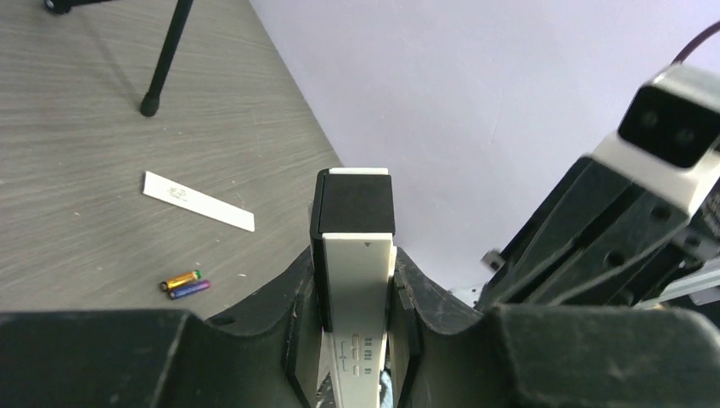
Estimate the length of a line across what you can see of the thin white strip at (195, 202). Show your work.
Physical size ≈ 15.0 cm
Edge pixels: (143, 181), (253, 225)
Size in the image = sqrt((253 - 143)^2 + (225 - 181)^2) = 118 px
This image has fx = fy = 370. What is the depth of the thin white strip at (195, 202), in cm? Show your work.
Depth = focal length * physical size / size in the image = 370 * 15.0 / 118 = 47.0 cm
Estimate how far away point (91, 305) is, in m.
0.297
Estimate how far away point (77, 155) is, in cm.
34.4
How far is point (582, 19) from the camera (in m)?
0.681
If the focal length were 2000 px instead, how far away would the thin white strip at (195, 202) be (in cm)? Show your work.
Depth = focal length * physical size / size in the image = 2000 * 15.0 / 118 = 254.2 cm
